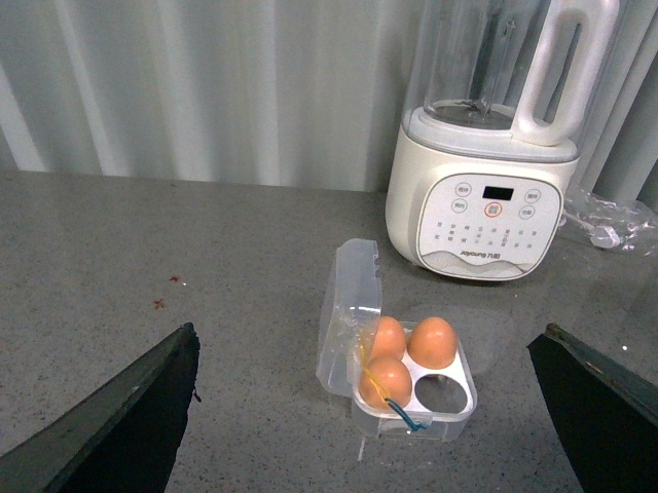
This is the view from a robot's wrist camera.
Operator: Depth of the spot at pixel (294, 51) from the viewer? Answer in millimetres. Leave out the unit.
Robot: 613
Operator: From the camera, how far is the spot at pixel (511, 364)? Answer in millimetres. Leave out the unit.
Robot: 404
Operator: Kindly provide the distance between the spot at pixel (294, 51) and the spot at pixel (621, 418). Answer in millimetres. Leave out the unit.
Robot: 642
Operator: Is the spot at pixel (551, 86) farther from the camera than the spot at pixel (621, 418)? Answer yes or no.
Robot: yes
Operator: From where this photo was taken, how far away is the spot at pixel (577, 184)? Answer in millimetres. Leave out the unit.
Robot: 683
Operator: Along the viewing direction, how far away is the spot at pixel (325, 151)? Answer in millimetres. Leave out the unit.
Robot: 687
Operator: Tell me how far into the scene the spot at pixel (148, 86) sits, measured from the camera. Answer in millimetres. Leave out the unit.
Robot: 649
